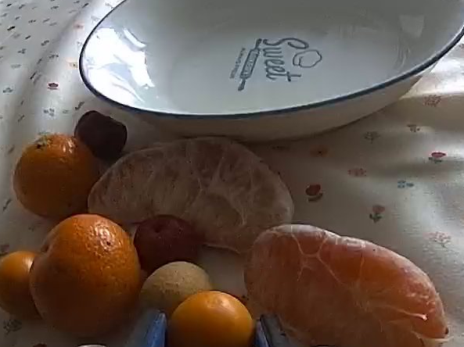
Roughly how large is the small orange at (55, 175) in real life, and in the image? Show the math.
Actual span ≈ 3.8 cm
Edges: (39, 215), (71, 136)
Span in pixels = sqrt((71 - 39)^2 + (215 - 136)^2) = 85 px
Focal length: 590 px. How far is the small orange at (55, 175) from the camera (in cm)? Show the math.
Depth = focal length * actual span / span in pixels = 590 * 3.8 / 85 = 26.4 cm
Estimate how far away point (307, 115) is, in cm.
21.9
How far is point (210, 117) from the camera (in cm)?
22.6
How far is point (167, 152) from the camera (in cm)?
25.0
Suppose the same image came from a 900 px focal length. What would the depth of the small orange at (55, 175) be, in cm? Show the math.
Depth = focal length * actual span / span in pixels = 900 * 3.8 / 85 = 40.2 cm
